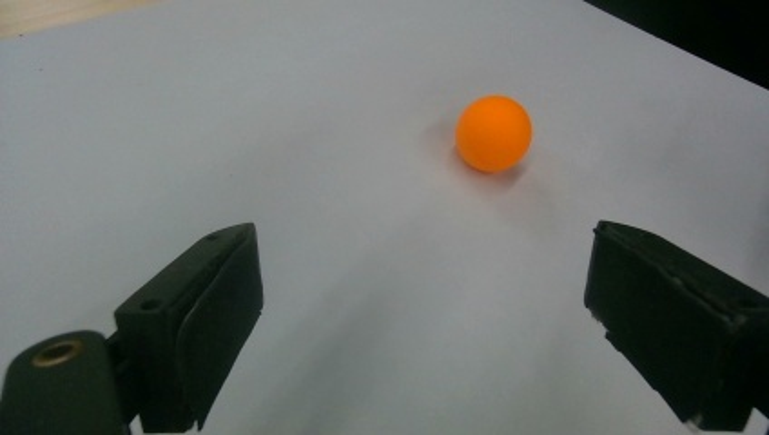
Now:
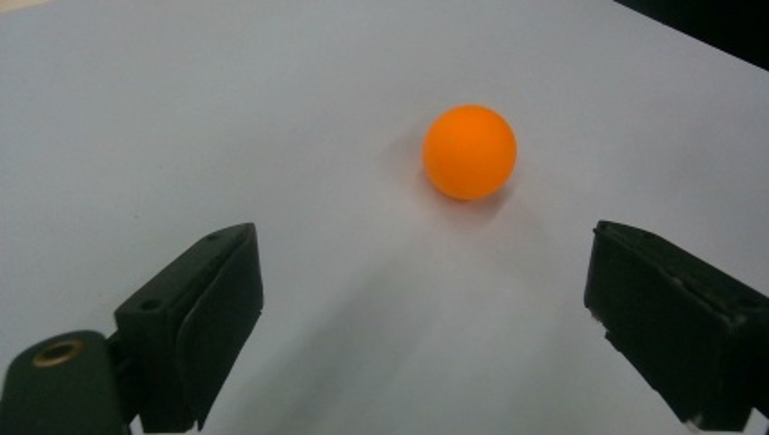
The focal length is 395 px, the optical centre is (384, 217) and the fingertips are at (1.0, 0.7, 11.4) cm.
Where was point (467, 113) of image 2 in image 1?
[493, 101]
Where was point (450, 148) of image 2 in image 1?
[480, 128]
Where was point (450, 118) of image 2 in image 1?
[480, 106]
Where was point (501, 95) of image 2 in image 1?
[517, 92]
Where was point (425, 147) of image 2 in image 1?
[458, 128]
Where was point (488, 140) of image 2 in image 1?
[511, 122]
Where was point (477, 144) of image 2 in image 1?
[502, 125]
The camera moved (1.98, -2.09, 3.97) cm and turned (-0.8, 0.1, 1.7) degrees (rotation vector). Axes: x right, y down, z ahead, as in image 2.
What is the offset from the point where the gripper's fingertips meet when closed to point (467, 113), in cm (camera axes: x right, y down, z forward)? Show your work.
Match in image 1: (493, 101)
Lens distortion: small
With the camera's turn undone = (493, 101) rotated by (0.8, -0.1, -1.7) degrees = (489, 92)
Disparity in x = 489 - 467 = 22 px
Pixels from centre = 489 - 384 = 105 px
Depth = (focal length × move right - pixels from centre × move ahead) / disparity = (395 × 1.98 - 105 × 3.97) / 22 = (782.1 - 416.85) / 22 = 365.25 / 22 = 16.6 cm
Right of the camera = (x - centre x) × depth / focal length = (467 - 384) × 16.6 / 395 = 3.5 cm
Down from the camera = (y - centre y) × depth / focal length = (113 - 217) × 16.6 / 395 = -4.4 cm
From the fingertips = (right, down, depth) - fingertips = (3.5, -4.4, 16.6) - (1.0, 0.7, 11.4) = (2.5, -5.1, 5.2) cm
Would closing now pinch that exact spot? no
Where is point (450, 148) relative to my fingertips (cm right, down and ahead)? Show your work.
Match in image 1: (480, 128)
Lens distortion: small
With the camera's turn undone = (480, 128) rotated by (0.8, -0.1, -1.7) degrees = (477, 119)
Disparity in y = 119 - 148 = -29 px
Pixels from centre = 119 - 217 = -98 px
Depth = (focal length × move down - pixels from centre × move ahead) / disparity = (395 × (-2.09) - (-98) × 3.97) / (-29) = (-825.55 - (-389.06)) / (-29) = -436.49 / (-29) = 15.1 cm
Right of the camera = (x - centre x) × depth / focal length = (450 - 384) × 15.1 / 395 = 2.5 cm
Down from the camera = (y - centre y) × depth / focal length = (148 - 217) × 15.1 / 395 = -2.6 cm
From the fingertips = (right, down, depth) - fingertips = (2.5, -2.6, 15.1) - (1.0, 0.7, 11.4) = (1.5, -3.3, 3.7) cm
Would closing now pinch that exact spot? no
